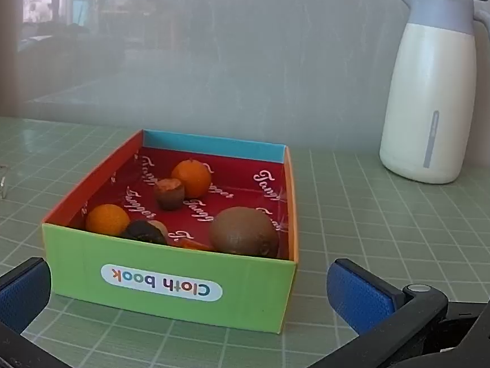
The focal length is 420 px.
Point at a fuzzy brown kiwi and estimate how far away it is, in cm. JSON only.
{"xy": [245, 232], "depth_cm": 30.3}
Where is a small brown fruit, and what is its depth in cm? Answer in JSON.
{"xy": [170, 194], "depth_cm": 40.4}
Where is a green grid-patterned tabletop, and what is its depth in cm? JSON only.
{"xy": [388, 217], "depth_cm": 42.0}
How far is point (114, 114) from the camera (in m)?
0.721
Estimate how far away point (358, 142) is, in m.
0.641
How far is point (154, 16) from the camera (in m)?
0.656
